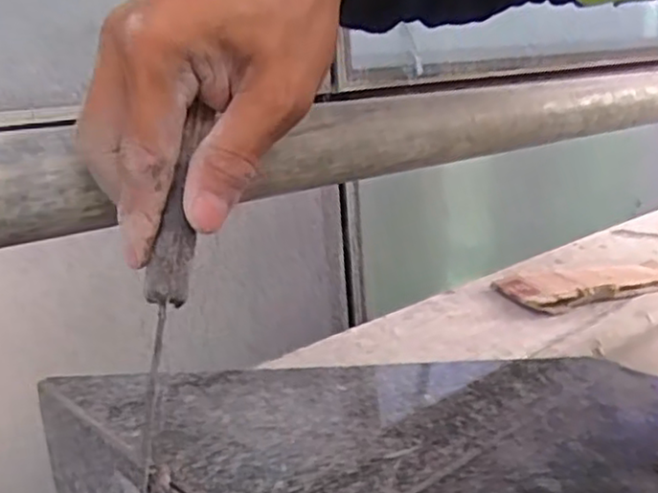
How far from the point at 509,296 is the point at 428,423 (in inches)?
9.67

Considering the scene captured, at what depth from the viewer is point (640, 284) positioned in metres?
0.518

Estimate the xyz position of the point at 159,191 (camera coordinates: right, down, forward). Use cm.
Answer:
(-6.3, -2.0, 26.2)

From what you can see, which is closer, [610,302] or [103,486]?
[103,486]

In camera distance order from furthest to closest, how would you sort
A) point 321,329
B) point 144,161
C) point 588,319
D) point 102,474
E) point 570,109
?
point 321,329 > point 570,109 > point 588,319 > point 102,474 > point 144,161

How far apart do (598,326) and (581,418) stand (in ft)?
0.575

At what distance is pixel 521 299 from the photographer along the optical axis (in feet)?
1.698

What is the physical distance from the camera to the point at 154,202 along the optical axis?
0.863ft

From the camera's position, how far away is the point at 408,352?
444 mm

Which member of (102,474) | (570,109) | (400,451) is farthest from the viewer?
(570,109)

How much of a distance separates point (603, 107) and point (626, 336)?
0.707 feet

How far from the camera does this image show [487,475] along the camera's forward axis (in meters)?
0.261

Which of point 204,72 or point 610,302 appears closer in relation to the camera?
point 204,72

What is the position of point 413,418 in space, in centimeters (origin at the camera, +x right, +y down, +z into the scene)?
(3.7, 7.6, 31.2)

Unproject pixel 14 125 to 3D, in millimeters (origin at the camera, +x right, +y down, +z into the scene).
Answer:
(-255, -98, 575)

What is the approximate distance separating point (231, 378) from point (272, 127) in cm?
15.8

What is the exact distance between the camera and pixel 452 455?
0.912 ft

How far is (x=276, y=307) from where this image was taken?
0.764m

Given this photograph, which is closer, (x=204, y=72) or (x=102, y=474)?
(x=204, y=72)

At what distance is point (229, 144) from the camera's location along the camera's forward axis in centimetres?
26.5

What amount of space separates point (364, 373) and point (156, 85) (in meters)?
0.187

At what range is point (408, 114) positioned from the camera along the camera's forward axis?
438 millimetres

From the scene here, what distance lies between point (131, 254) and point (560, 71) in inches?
36.25
